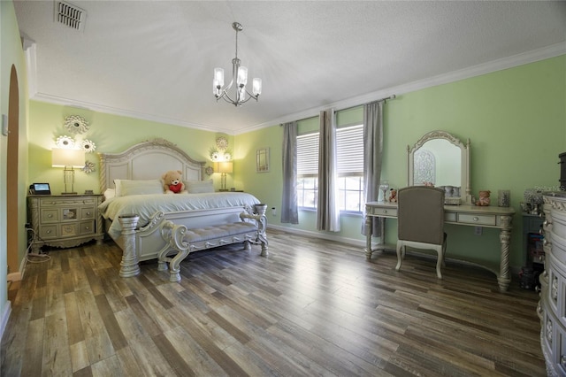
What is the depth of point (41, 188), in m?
3.485
